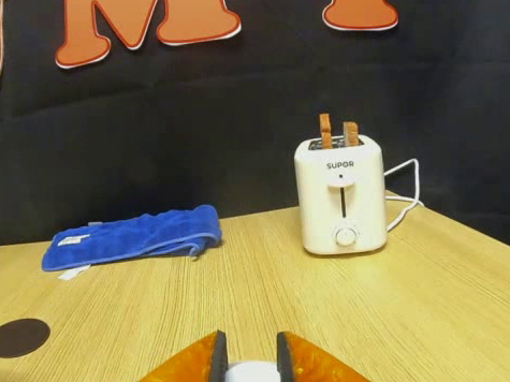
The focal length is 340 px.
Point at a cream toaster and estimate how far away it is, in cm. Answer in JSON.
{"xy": [340, 208], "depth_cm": 47.4}
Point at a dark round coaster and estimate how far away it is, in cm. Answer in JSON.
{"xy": [17, 337], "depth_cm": 34.2}
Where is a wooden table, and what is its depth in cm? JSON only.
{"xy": [480, 326], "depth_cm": 24.9}
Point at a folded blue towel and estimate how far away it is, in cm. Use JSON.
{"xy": [131, 235], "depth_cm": 66.5}
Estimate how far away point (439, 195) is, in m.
0.748
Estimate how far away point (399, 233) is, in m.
0.539
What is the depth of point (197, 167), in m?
0.734
